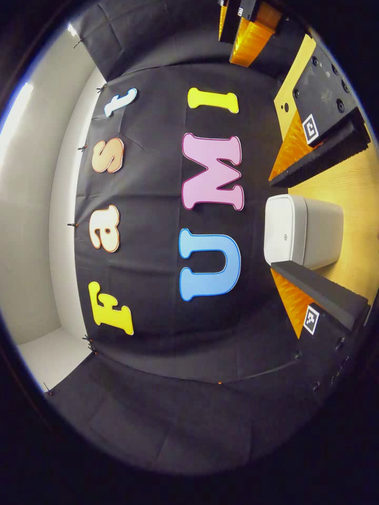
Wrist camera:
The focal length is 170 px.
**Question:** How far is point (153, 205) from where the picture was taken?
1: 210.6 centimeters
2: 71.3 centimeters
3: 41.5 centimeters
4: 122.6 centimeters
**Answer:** 2

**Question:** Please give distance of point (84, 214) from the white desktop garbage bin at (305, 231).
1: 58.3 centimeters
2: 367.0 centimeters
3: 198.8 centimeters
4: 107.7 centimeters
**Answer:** 4

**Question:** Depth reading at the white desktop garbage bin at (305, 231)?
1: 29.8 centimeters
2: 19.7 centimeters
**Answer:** 1

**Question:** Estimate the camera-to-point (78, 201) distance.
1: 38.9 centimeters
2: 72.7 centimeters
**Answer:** 2

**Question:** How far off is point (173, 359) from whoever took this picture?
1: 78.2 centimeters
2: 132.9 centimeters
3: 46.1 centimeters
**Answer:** 1

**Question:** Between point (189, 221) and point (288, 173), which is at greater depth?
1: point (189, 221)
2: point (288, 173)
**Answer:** 1

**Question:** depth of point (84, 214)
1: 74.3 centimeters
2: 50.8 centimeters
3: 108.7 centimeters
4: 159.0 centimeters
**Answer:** 1

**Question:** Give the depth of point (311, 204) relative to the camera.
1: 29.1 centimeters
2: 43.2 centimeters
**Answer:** 1

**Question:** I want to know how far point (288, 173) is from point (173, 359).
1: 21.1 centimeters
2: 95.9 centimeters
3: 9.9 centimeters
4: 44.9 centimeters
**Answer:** 2

